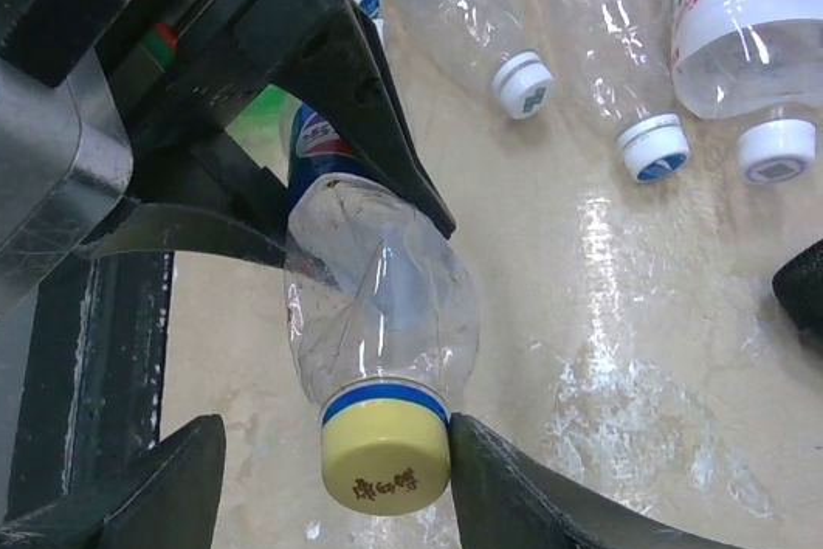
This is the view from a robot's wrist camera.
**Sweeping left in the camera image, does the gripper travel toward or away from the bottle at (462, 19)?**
away from

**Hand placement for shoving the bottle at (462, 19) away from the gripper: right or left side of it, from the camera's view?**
left

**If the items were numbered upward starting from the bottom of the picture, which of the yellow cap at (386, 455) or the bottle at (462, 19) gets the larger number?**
the bottle

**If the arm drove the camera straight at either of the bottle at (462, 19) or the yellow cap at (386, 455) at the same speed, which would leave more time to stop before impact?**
the bottle

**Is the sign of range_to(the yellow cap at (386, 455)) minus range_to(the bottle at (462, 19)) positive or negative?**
negative

